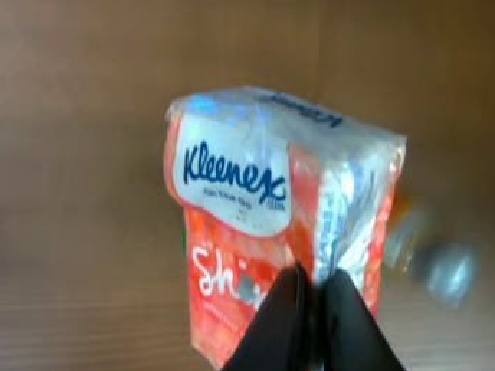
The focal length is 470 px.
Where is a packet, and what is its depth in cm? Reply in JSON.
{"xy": [282, 170], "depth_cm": 9.7}
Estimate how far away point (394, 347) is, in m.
0.425
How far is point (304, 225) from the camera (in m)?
0.096
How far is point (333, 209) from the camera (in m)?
0.092
